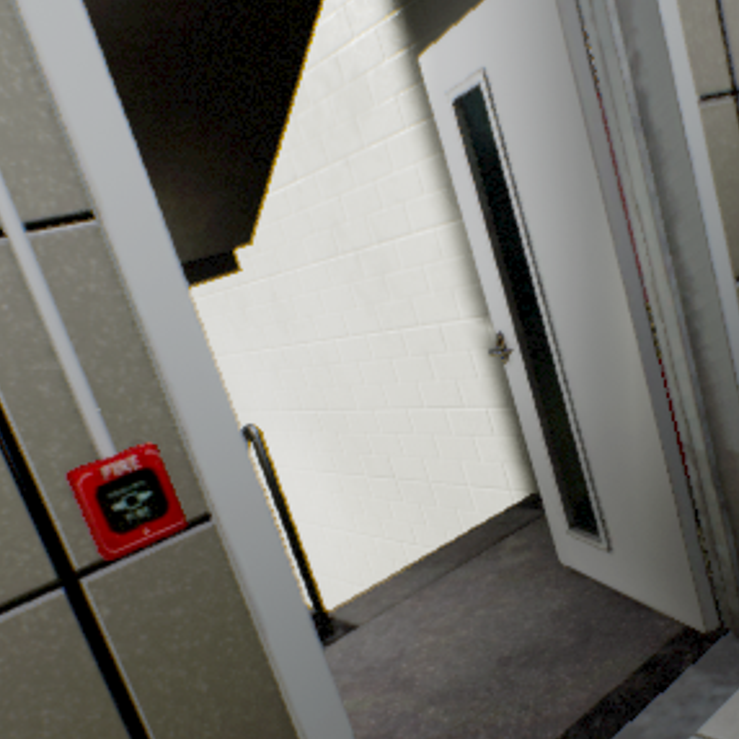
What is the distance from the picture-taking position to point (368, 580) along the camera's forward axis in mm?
6515

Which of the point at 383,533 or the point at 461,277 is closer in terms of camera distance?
the point at 461,277

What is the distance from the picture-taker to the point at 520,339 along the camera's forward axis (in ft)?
10.2

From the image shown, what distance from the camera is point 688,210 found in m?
2.15

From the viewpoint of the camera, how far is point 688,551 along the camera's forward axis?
244 cm

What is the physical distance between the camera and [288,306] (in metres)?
6.07

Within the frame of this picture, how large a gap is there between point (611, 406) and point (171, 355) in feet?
5.37

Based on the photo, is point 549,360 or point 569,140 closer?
point 569,140

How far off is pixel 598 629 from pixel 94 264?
84.0 inches

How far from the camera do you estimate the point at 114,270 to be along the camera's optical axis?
4.58ft

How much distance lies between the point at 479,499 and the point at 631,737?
109 inches

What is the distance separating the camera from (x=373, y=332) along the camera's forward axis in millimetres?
5251

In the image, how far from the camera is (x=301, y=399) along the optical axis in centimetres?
640

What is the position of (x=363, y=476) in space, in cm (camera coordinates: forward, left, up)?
(600, 1, -79)

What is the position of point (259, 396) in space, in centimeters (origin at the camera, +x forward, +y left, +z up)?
(700, 82, -25)

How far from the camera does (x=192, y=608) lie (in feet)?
4.65

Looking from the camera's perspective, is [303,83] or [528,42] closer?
[528,42]

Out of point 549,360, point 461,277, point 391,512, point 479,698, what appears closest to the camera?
point 479,698

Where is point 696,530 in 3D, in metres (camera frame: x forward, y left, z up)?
(2.44, -1.04, -0.51)

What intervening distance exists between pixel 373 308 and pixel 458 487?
120 centimetres

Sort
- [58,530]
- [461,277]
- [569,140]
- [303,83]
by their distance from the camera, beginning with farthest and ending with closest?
[303,83], [461,277], [569,140], [58,530]

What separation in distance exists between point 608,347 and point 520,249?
22.7 inches

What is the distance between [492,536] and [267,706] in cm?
266
